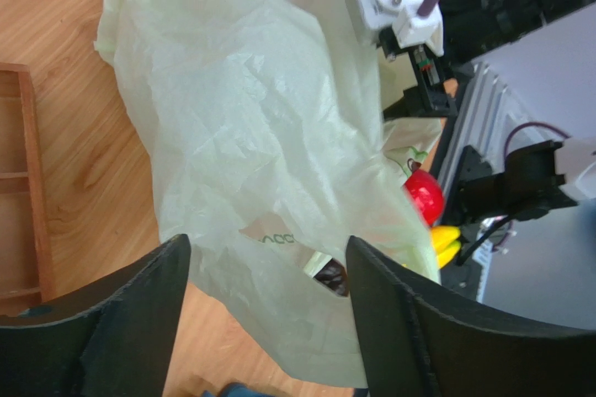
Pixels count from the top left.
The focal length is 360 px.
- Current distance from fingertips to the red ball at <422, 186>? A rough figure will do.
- Approximately 13 inches.
